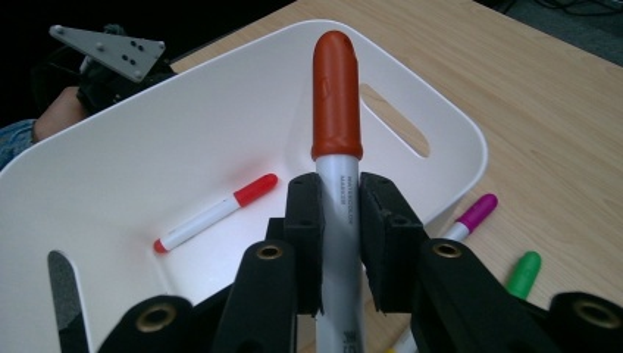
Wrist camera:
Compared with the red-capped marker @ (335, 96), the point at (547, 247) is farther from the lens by 6.9 inches.
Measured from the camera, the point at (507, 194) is 12.2 inches away.
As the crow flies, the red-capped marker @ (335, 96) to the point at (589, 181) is 13.2 inches.
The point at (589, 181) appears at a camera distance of 12.1 inches.
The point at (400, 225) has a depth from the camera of 2.8 inches.
